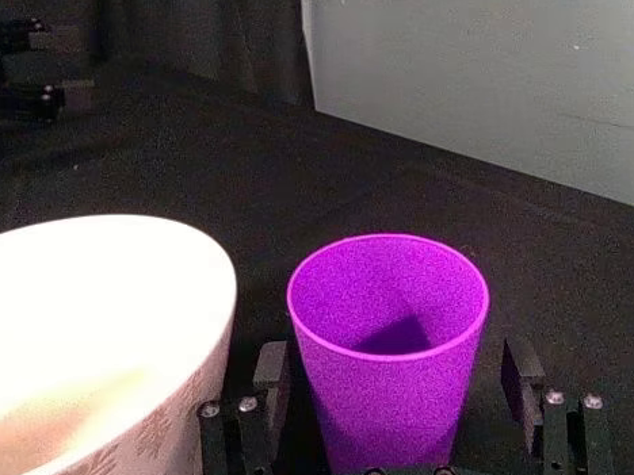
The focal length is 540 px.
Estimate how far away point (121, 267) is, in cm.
23.1
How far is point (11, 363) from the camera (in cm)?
21.8
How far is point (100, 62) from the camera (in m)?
0.824
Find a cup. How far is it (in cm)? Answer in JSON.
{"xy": [385, 307], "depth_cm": 21.0}
